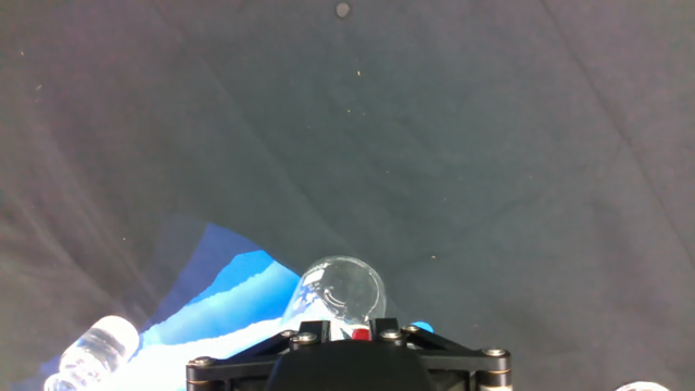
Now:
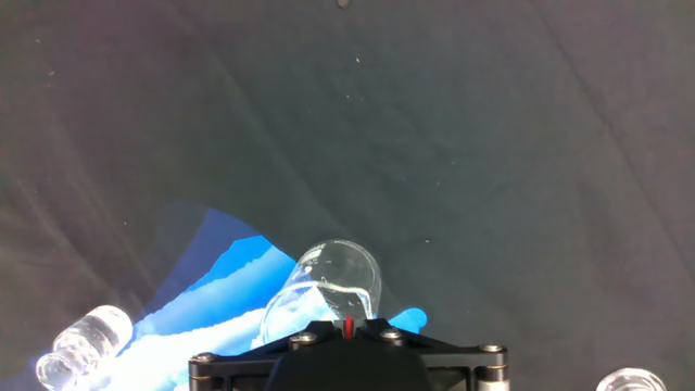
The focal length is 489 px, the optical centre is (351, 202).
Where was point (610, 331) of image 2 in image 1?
[620, 346]
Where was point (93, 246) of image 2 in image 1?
[94, 259]
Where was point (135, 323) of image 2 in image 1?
[141, 332]
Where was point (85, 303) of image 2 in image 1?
[89, 315]
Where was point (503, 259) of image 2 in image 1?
[511, 274]
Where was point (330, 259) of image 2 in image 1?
[334, 274]
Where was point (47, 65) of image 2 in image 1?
[33, 79]
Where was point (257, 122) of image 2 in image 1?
[255, 137]
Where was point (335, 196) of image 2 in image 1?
[337, 211]
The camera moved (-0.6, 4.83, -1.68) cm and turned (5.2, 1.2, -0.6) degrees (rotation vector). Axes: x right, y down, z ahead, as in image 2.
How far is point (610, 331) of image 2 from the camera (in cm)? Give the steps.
Same point in image 1: (620, 346)
Lens distortion: small
Corrected for the turn = (620, 346) rotated by (-5.2, -1.2, 0.6) degrees = (613, 397)
Shift in y = 397 - 331 = 66 px
Pixels from centre = 397 - 202 = 195 px
Depth = (focal length × move down - pixels from centre × move ahead) / shift = (489 × 4.83 - 195 × (-1.68)) / 66 = (2361.87 - (-327.6)) / 66 = 2689.47 / 66 = 40.7 cm
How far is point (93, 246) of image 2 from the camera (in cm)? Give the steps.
Same point in image 1: (94, 259)
Lens distortion: small
Corrected for the turn = (94, 259) rotated by (-5.2, -1.2, 0.6) degrees = (76, 303)
Shift in y = 303 - 246 = 57 px
Pixels from centre = 303 - 202 = 101 px
Depth = (focal length × move down - pixels from centre × move ahead) / shift = (489 × 4.83 - 101 × (-1.68)) / 57 = (2361.87 - (-169.68)) / 57 = 2531.55 / 57 = 44.4 cm
